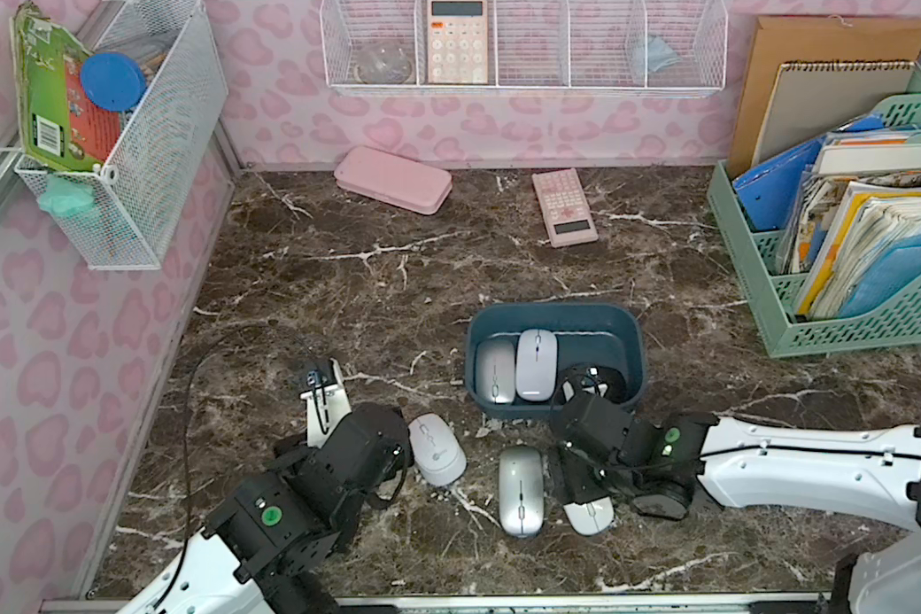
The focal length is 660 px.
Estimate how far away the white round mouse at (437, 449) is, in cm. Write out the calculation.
Physical span ≈ 10.0 cm
Edge pixels: (425, 413), (449, 485)
Span in pixels = √((449 − 425)² + (485 − 413)²) = 76 px
Distance = focal length × physical span / span in pixels = 660 × 10.0 / 76 = 86.8 cm
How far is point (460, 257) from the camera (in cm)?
109.9
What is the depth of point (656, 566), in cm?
80.0
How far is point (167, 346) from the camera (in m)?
1.052
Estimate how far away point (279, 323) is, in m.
1.029
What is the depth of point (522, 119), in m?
1.199
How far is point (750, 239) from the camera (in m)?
1.009
